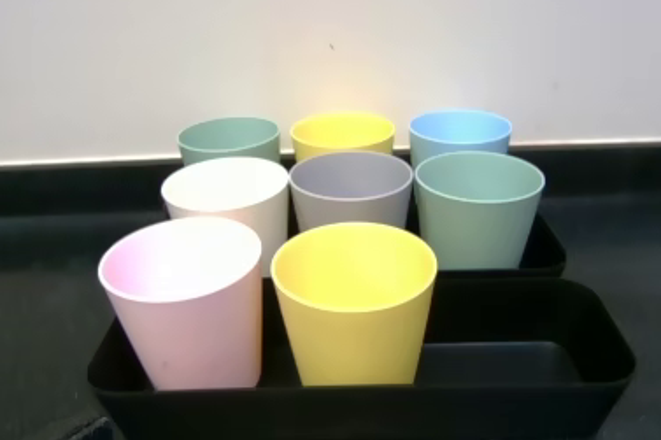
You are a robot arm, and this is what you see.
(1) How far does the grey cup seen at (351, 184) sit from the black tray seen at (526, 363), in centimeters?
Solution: My estimate is 15.6 centimeters.
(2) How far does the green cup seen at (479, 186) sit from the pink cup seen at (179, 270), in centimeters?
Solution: My estimate is 19.0 centimeters.
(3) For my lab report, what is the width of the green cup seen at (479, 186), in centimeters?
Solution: Close to 6.5 centimeters.
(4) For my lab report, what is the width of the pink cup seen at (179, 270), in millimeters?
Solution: Probably around 67 millimeters.
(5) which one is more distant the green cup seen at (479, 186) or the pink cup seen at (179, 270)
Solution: The green cup lies farther out.
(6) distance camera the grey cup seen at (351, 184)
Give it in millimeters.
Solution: About 370 millimeters from the camera.
